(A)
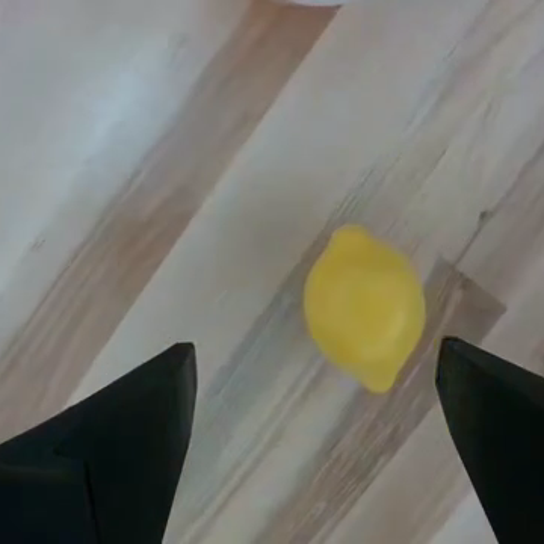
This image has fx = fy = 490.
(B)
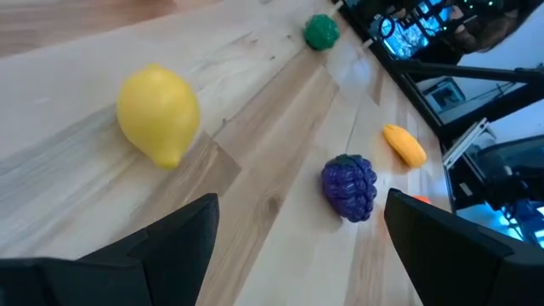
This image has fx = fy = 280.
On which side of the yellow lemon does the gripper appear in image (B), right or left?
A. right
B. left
A.

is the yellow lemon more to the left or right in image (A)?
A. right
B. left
A.

